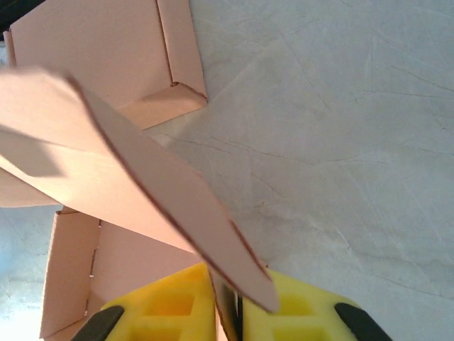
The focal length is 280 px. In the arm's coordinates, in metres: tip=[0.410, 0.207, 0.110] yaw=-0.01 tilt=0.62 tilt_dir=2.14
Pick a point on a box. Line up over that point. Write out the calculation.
Box: pixel (130, 50)
Spot straight below the gripper: (281, 230)
Error right in the picture ≈ -0.086 m
Error up in the picture ≈ 0.118 m
Picture right, in the arm's axes = (cos(yaw), sin(yaw)) = (cos(-0.01), sin(-0.01)) = (1.000, -0.010)
Picture up, in the arm's axes = (-sin(yaw), cos(yaw)) = (0.010, 1.000)
Move = error right × picture right + error up × picture up = -0.086 × (1.000, -0.010) + 0.118 × (0.010, 1.000) = (-0.085, 0.119) m
Target = tip + move = (0.410, 0.207) + (-0.085, 0.119) = (0.325, 0.326) m
Length of the move = √((-0.085)² + 0.119²) = 0.146 m
Lined up already (within 0.02 m)? 0.146 ≥ 0.02, so no
